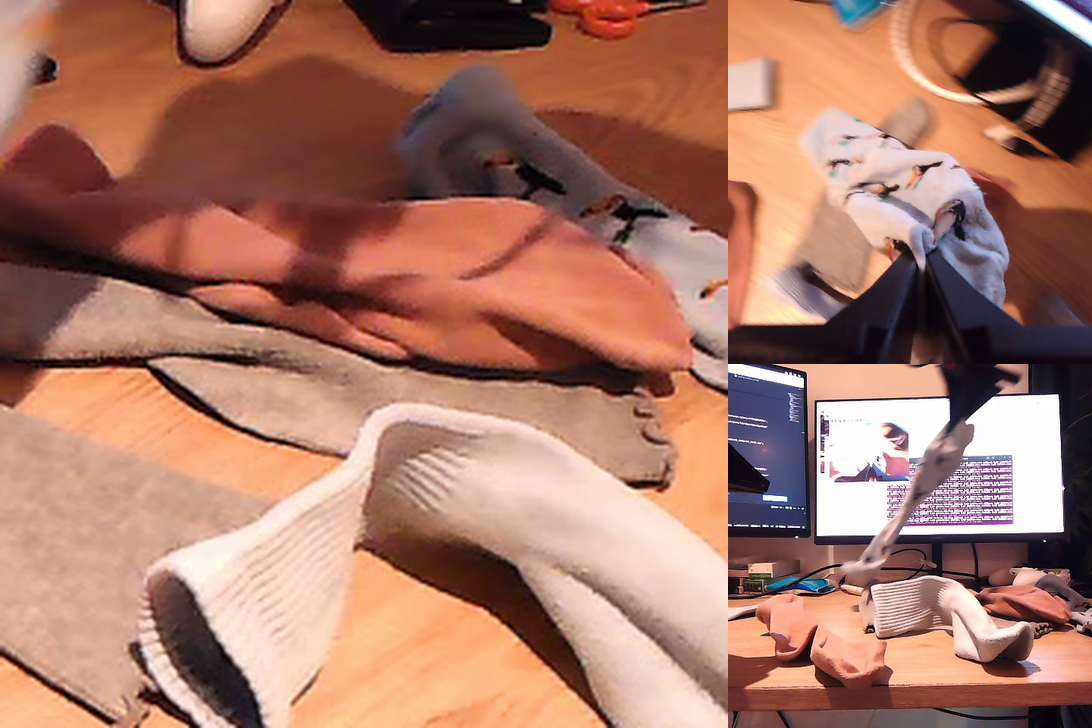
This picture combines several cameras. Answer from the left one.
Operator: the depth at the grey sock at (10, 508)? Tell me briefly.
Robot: Maybe 36.0 cm.
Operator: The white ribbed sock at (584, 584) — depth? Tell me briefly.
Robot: It's about 33.4 cm away.
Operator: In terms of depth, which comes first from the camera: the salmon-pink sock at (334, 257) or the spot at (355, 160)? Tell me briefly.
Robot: It's the salmon-pink sock at (334, 257).
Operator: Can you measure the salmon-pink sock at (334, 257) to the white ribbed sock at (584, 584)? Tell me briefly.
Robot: I'd say 15.8 cm.
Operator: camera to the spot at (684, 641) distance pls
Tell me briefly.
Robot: It's 32.5 cm away.
